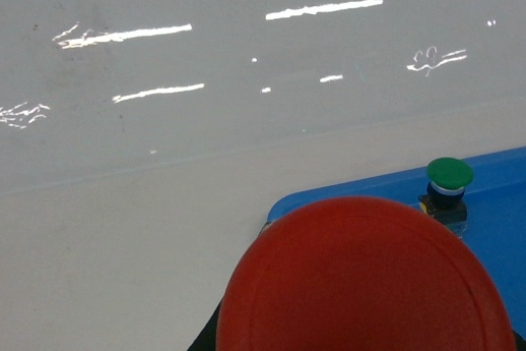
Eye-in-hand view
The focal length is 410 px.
In this image, is the green button narrower than 19 millimetres? Answer yes or no.
no
Camera-to-green button range?
Along the camera's viewing axis, the green button is 342 millimetres out.
